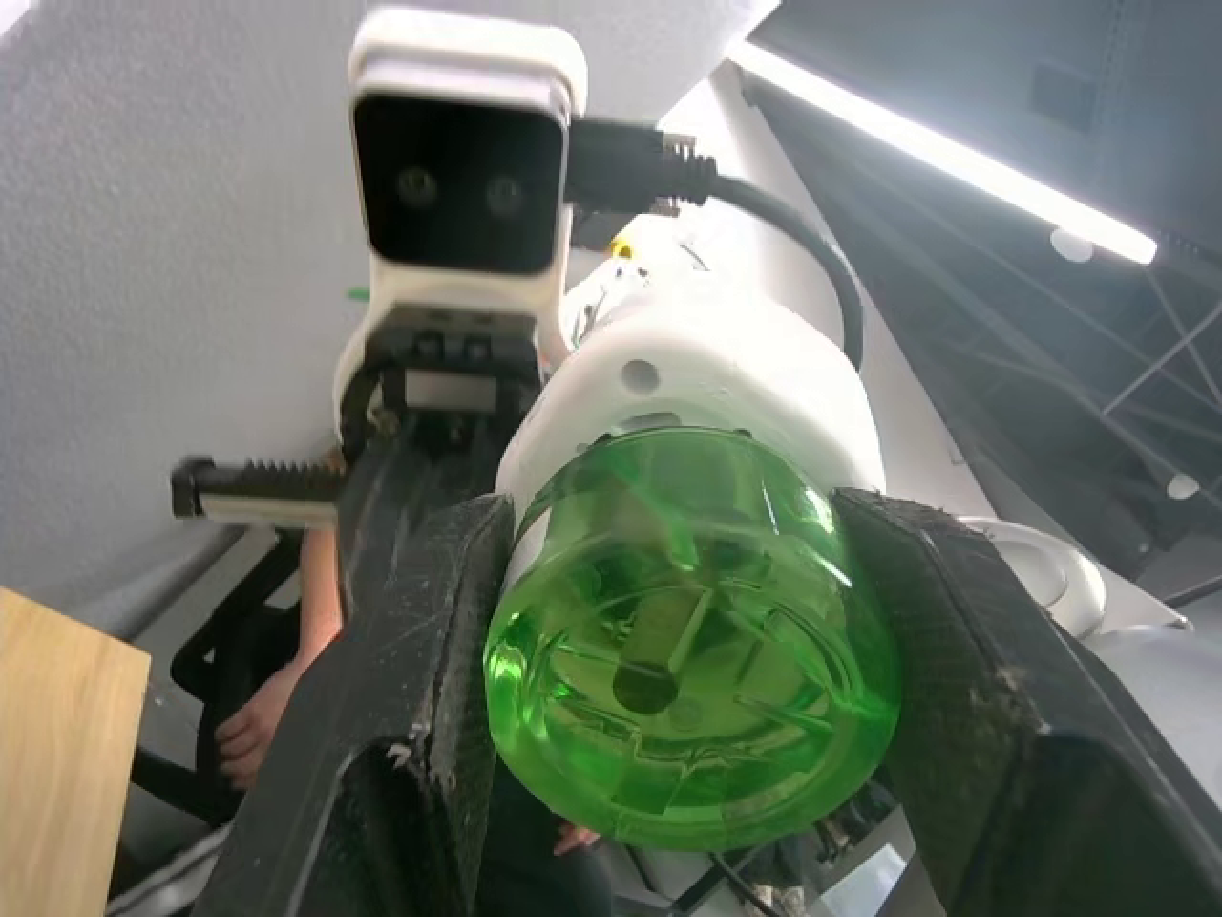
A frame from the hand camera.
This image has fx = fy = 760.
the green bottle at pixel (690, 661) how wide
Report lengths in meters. 0.041 m
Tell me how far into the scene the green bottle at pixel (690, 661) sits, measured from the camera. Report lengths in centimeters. 8.0 cm
